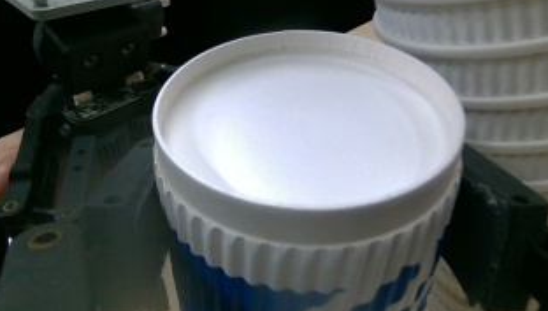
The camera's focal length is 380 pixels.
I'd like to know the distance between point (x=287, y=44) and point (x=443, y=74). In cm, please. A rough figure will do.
The distance is about 5 cm.
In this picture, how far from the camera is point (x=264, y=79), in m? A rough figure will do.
0.08 m or so.
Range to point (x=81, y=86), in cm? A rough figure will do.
It's roughly 16 cm from the lens.
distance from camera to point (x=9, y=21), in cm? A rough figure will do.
Approximately 96 cm.
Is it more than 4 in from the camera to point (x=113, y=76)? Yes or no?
yes
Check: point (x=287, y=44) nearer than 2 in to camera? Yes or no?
no
